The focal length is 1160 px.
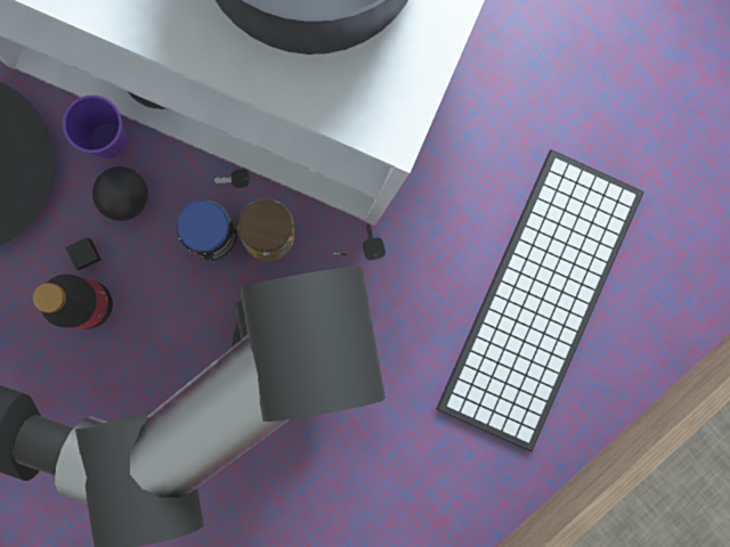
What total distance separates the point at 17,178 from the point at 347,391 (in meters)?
0.651

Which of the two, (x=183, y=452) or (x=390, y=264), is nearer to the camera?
(x=183, y=452)

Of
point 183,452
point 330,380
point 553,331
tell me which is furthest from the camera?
point 553,331

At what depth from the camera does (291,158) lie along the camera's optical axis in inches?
47.74

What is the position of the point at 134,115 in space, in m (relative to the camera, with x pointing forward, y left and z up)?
(1.431, 0.285, 0.195)

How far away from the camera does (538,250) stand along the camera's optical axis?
56.96 inches

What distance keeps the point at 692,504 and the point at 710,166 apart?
959mm

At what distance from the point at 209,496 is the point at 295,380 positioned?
50.6 centimetres

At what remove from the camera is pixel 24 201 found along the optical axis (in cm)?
141.9

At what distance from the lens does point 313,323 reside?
972 millimetres

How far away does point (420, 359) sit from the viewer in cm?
144.8

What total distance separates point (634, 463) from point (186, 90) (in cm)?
64.5

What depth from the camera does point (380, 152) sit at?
99.0cm

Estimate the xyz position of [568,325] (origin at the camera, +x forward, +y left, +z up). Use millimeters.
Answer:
(1444, -254, -65)

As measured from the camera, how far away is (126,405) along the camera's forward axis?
1.424 metres

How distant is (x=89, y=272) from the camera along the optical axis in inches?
56.34

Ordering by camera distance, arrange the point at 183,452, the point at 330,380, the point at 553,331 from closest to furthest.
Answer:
the point at 330,380 < the point at 183,452 < the point at 553,331

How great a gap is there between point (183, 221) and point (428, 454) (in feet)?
1.389

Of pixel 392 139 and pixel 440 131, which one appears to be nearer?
pixel 392 139

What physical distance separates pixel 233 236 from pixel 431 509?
1.373 feet

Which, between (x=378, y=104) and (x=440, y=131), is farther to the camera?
(x=440, y=131)

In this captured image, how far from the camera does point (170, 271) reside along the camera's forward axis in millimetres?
1437

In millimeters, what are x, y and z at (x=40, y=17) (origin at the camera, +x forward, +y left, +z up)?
(1206, 338, 267)
